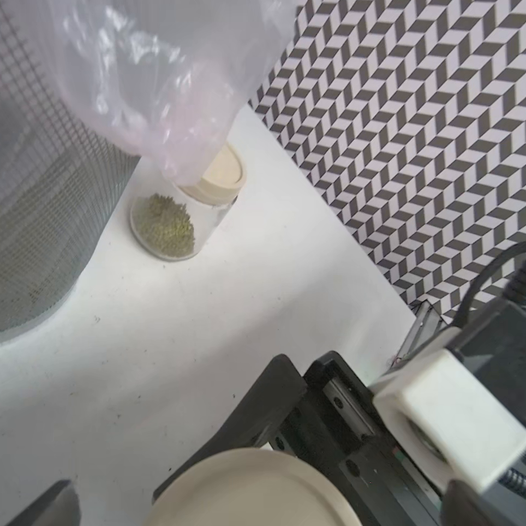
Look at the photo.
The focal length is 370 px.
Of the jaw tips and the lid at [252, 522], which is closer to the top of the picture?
The jaw tips
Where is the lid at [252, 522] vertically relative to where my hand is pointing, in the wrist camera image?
Down 3.9 centimetres
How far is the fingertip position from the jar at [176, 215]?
~27.3 centimetres
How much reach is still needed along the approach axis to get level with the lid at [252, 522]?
~1.5 centimetres
